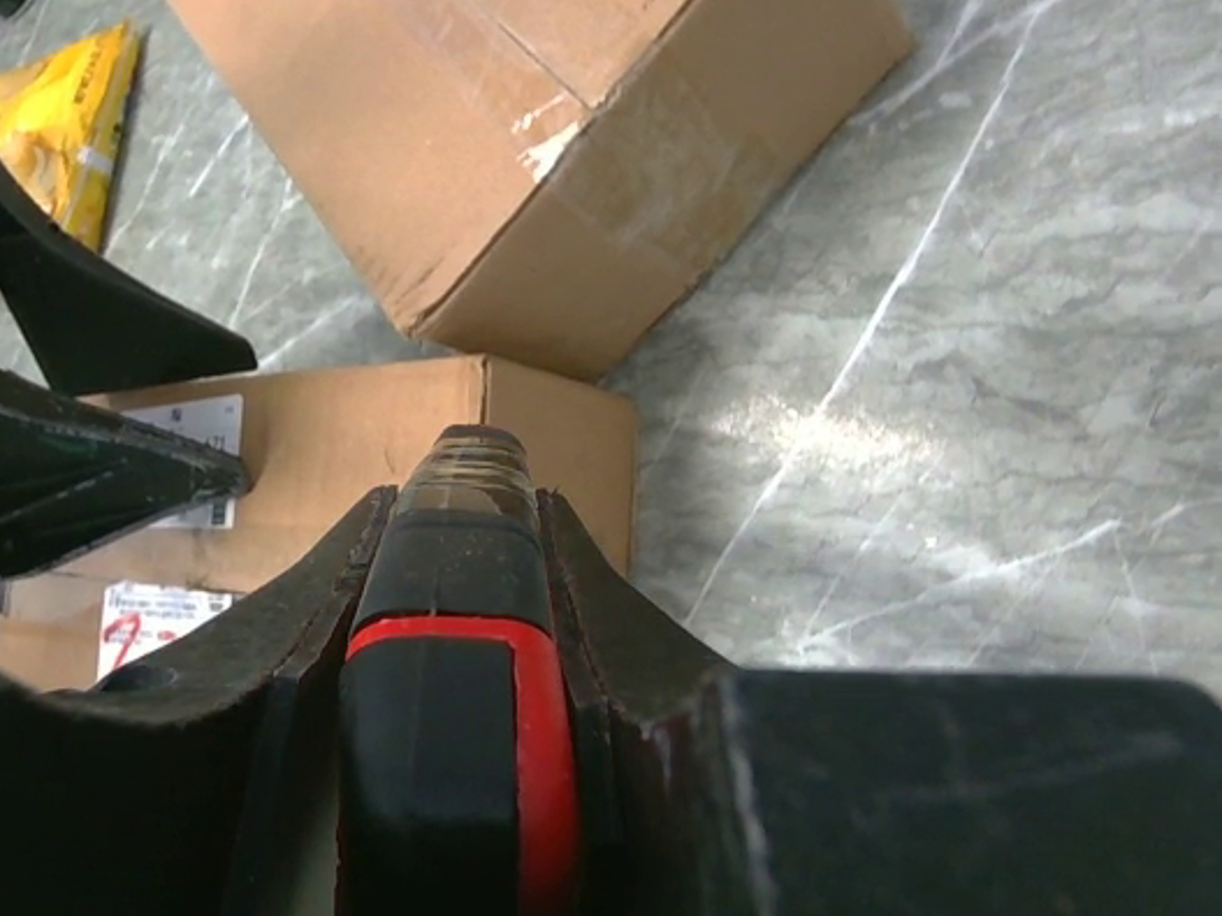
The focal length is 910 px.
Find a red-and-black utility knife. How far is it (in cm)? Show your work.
Location: (457, 736)
Endpoints: (342, 694), (564, 694)
Apparent span = 564 - 342 = 222 px
True span ≈ 1.9 cm
Distance from the camera = focal length * true span / apparent span = 910 * 1.9 / 222 = 7.8 cm
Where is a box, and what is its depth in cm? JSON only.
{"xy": [534, 70], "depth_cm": 24.5}
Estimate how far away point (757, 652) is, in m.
0.29
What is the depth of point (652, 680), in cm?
7.6
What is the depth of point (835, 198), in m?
0.30
